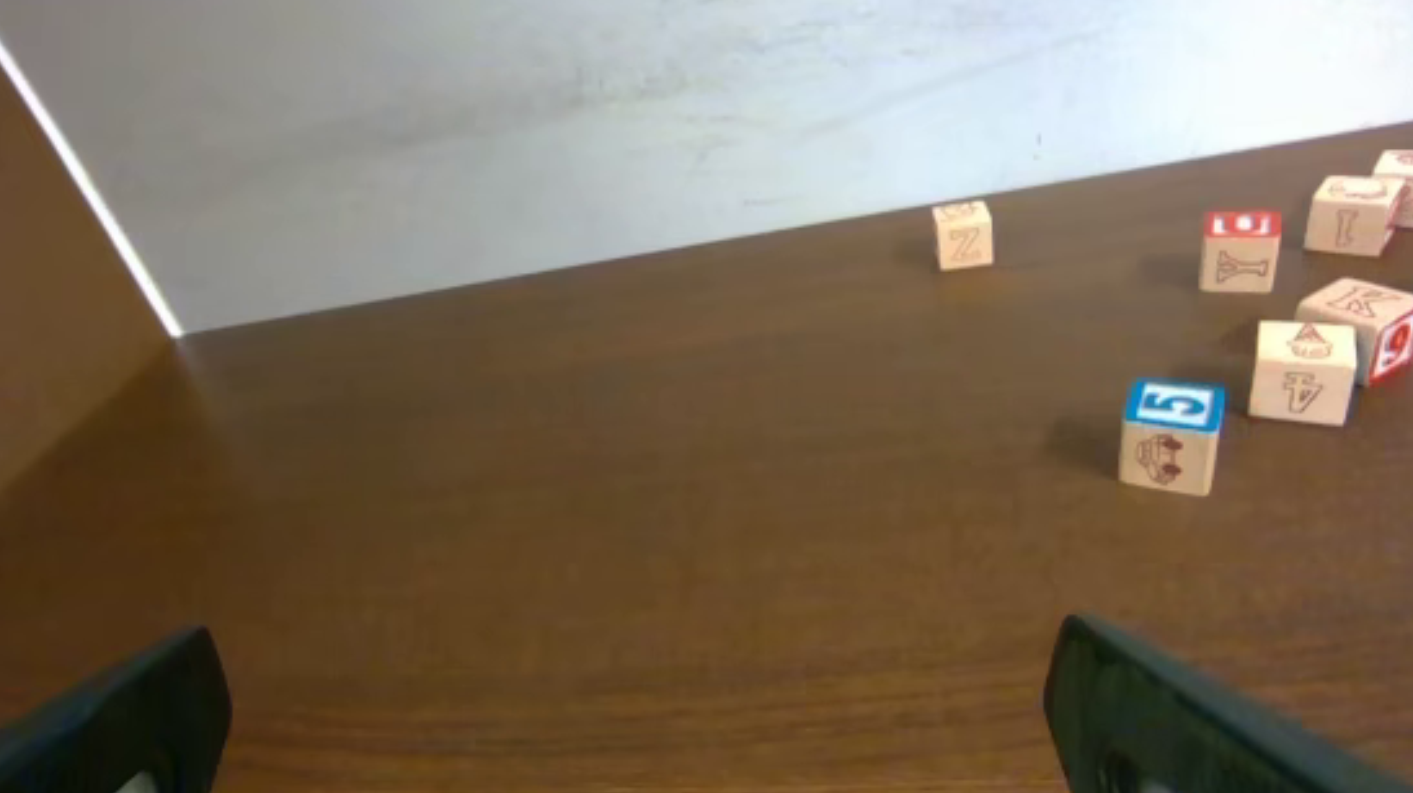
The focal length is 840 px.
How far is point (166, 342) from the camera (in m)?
0.72
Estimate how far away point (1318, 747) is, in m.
0.06
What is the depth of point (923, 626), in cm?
28.8
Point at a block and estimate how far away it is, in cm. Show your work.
Pixel: (1383, 313)
Opposite edges: (1336, 282), (1411, 361)
Size in pixels = √((1411 - 1336)² + (361 - 282)²) = 109 px
Physical size ≈ 4.2 cm
Distance from the camera = focal length · physical size / size in pixels = 840 · 4.2 / 109 = 32.4 cm
